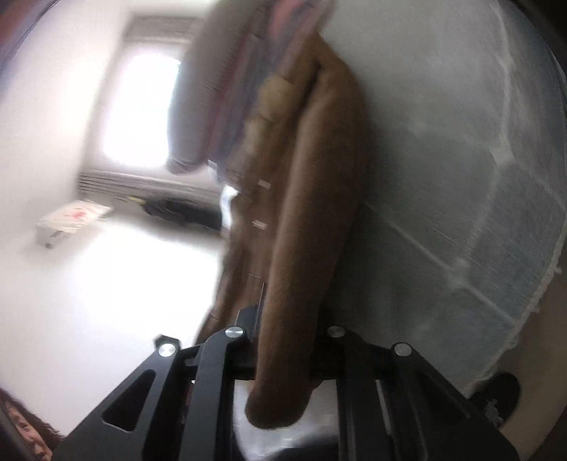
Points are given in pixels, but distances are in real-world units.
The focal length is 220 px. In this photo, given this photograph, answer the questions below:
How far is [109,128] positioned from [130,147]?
44.9 cm

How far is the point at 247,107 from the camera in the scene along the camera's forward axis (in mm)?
705

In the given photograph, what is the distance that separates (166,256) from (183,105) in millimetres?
1788

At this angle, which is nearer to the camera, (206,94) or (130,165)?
(206,94)

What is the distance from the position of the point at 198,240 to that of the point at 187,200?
50.1 cm

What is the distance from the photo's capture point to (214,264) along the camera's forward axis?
91.07 inches

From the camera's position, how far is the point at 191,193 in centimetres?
248.6

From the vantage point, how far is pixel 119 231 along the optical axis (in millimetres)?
1944

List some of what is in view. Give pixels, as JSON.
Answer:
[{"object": "cloth", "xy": [460, 159]}, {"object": "bright window", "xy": [138, 106]}]

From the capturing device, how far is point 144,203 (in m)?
2.294

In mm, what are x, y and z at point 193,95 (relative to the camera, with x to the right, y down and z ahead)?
(-322, -516, 611)

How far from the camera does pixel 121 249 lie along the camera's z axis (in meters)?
1.773

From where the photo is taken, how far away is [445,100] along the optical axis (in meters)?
0.094

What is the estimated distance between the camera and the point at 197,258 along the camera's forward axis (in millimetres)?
2266

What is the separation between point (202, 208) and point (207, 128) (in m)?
1.913

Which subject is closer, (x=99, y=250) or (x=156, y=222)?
(x=99, y=250)

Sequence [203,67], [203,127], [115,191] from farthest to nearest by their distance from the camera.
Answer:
1. [115,191]
2. [203,127]
3. [203,67]

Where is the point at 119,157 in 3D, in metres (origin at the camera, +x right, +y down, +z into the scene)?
(-2.058, -1.030, 2.038)
